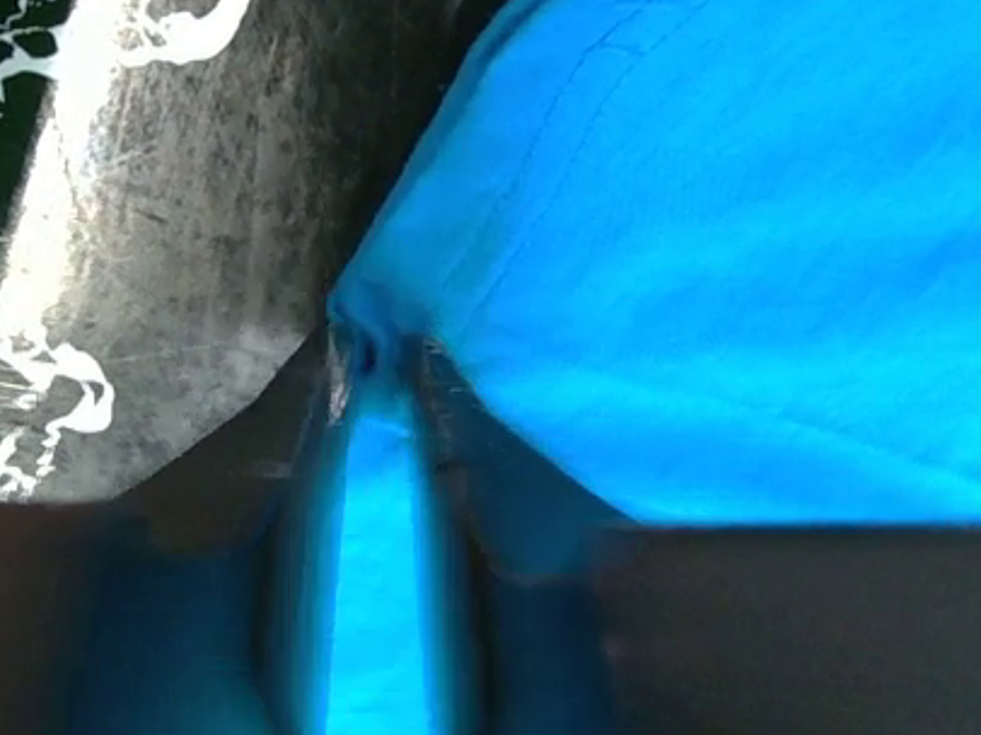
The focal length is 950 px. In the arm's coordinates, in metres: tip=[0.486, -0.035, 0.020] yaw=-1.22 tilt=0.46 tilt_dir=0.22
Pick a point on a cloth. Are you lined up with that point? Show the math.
Cloth: at (820, 80)
Spot straight below the gripper: (375, 349)
Error right in the image: about 0.065 m
Error up in the image: about 0.043 m
Image right, in the arm's axes = (cos(yaw), sin(yaw)) = (cos(-1.22), sin(-1.22)) = (0.344, -0.939)
Image up, in the arm's axes = (-sin(yaw), cos(yaw)) = (0.939, 0.344)
Move = error right * image right + error up * image up = 0.065 * (0.344, -0.939) + 0.043 * (0.939, 0.344) = (0.063, -0.046) m
Goal = tip + move = (0.486, -0.035) + (0.063, -0.046) = (0.549, -0.081) m
Length of the move = sqrt(0.063^2 + (-0.046)^2) = 0.078 m
Lined up (within 0.02 m)? 0.078 >= 0.02, so no
